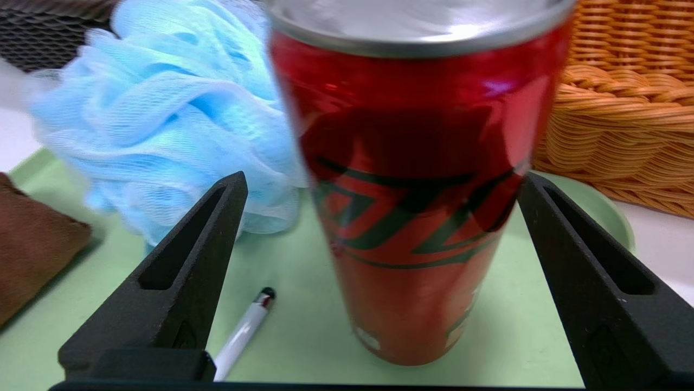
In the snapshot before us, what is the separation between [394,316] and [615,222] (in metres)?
0.15

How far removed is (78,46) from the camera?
27.5cm

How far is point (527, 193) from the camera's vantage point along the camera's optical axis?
11.0 cm

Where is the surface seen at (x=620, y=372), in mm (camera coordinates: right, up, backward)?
(53, -34, -68)

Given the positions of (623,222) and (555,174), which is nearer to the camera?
(623,222)

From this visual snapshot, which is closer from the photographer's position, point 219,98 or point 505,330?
point 219,98

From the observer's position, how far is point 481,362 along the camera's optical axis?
0.16 metres

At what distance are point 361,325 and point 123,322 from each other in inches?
3.73

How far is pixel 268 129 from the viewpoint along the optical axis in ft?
0.49

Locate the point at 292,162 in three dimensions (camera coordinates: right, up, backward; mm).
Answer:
(-26, 16, -162)

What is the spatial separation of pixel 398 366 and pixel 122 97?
0.16 m

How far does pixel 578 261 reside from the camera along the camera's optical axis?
82 mm

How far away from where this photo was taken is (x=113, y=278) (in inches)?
7.83

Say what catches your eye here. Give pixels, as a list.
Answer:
- can (417, 207)

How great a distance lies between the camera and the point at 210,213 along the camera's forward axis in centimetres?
9.6

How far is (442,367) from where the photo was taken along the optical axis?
15.6 cm

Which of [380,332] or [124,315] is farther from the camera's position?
[380,332]

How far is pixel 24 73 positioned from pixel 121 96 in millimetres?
358
